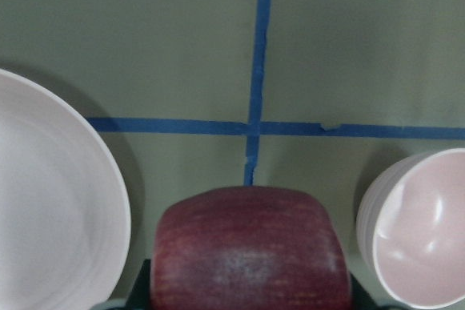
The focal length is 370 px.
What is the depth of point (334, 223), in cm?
31.3
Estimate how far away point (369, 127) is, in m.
0.298
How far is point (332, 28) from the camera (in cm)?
27.4
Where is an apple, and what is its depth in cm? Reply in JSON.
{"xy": [250, 288], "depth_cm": 11.8}
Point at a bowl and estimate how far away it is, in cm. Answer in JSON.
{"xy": [410, 219], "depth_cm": 31.5}
